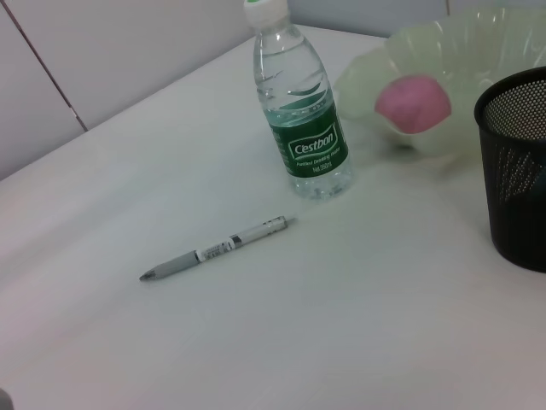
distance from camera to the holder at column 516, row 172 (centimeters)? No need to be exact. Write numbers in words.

Thirty centimetres

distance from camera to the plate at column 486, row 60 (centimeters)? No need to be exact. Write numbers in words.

Fifty-three centimetres

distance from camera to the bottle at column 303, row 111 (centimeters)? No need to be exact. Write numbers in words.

Forty-two centimetres

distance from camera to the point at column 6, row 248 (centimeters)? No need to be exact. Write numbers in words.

Fifty-nine centimetres

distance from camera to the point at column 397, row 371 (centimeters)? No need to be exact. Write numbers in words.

Thirty-one centimetres

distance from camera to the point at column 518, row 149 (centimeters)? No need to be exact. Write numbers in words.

Twenty-eight centimetres

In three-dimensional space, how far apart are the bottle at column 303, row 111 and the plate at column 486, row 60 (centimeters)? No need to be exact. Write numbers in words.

Twenty-four centimetres

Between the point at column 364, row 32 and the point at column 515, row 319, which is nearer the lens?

The point at column 515, row 319

